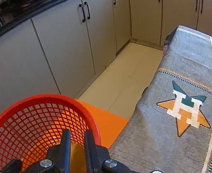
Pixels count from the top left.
As the crow flies, the grey cloth-covered table at (189, 121) to the spot at (106, 79) is 115.0 centimetres.
The distance of the spot at (68, 22) from the spot at (56, 97) is about 70.4 centimetres.
The depth of the spot at (56, 97) is 25.3 centimetres.
The z-distance from the camera to the grey cloth-covered table at (189, 121) is 21.2 centimetres.
Comparing how far the spot at (106, 79) and the spot at (26, 19) are from the camera, the farther is the spot at (106, 79).
The spot at (42, 32) is at a depth of 68.3 centimetres.
Along the camera's viewing axis, the spot at (128, 124) is 21.4 centimetres out.
